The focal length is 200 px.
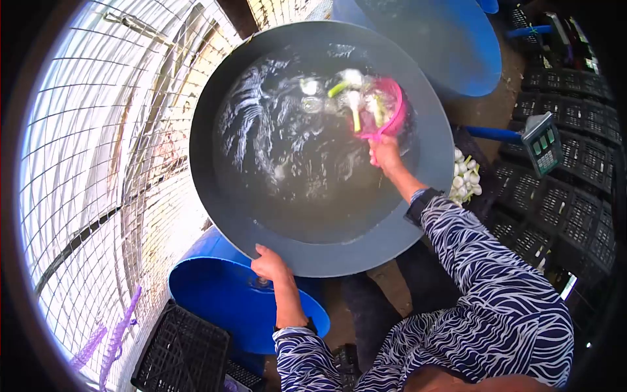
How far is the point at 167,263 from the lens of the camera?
0.543m

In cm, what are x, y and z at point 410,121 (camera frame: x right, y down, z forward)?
(24.7, -20.8, 50.3)

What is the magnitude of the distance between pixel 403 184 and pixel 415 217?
0.238 ft

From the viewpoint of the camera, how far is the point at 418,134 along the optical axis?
20.06 inches

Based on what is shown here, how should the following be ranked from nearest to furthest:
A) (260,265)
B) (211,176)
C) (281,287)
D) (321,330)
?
(281,287) < (260,265) < (211,176) < (321,330)

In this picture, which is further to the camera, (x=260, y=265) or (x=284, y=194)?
(x=284, y=194)

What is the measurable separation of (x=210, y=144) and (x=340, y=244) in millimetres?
462

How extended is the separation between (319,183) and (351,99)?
238 mm

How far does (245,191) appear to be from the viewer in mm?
525

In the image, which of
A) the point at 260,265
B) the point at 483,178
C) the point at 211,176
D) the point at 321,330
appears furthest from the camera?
the point at 483,178

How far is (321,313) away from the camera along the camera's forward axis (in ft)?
1.781

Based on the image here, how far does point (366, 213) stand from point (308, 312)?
0.359 meters

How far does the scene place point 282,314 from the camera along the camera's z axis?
321mm

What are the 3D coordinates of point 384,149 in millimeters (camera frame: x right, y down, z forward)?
(138, -103, 430)

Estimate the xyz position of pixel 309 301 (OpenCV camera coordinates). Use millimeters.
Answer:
(-41, 309, 523)

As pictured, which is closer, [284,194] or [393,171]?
[393,171]

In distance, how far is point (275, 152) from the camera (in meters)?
0.499

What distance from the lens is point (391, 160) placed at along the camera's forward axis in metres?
0.420

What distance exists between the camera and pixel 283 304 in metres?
0.338

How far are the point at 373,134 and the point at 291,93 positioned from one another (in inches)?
9.20

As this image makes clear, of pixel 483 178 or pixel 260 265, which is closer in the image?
pixel 260 265

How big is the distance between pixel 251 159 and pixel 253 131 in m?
0.074

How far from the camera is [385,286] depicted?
1.114 m
